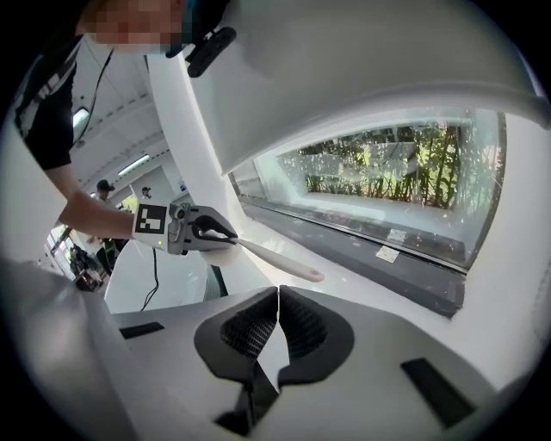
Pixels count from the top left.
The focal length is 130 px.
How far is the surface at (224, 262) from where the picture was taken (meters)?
Approx. 0.255 m.

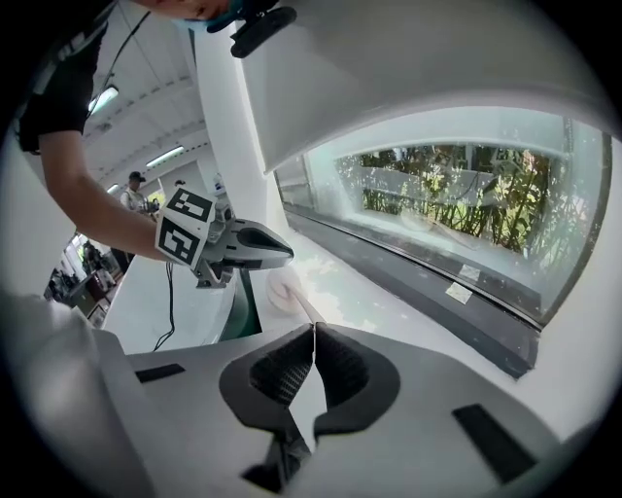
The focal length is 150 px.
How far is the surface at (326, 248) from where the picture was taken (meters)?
Approx. 0.513 m.

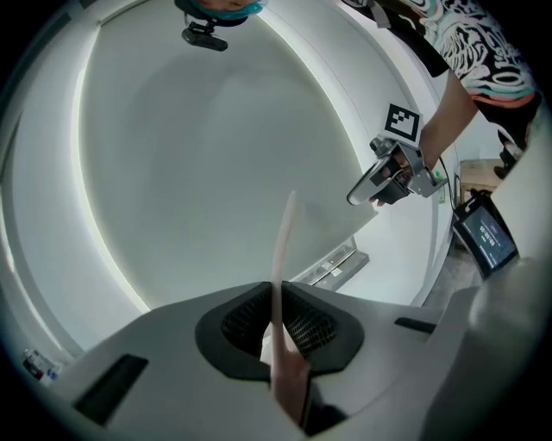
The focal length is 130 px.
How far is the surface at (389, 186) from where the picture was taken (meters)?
Approx. 0.185 m.

